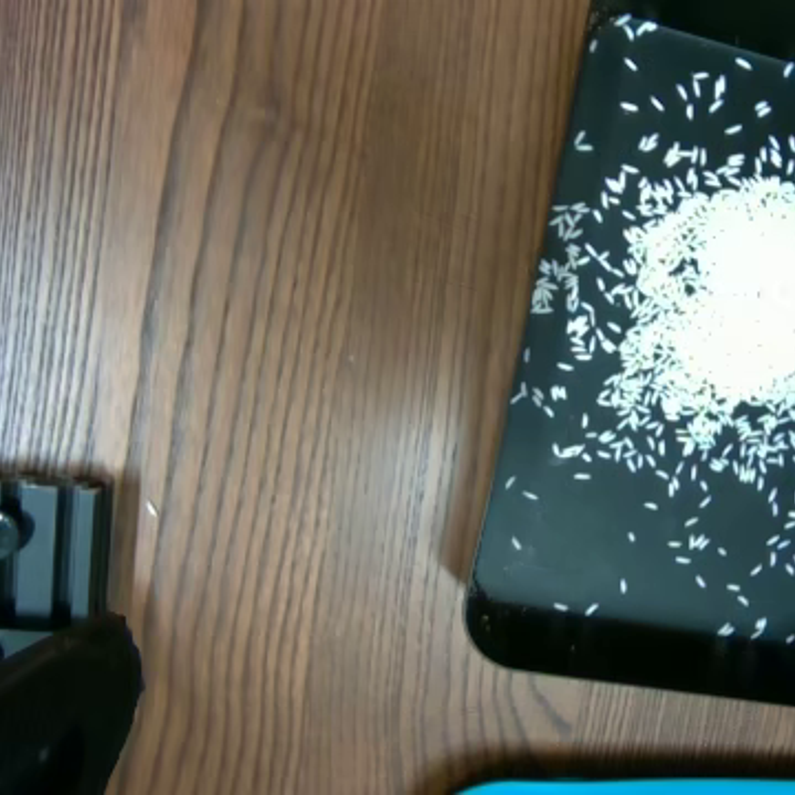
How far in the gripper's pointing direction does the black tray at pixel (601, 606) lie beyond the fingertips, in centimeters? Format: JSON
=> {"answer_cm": 17.3}
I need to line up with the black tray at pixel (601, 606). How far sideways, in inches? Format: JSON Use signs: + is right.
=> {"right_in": 2.1}
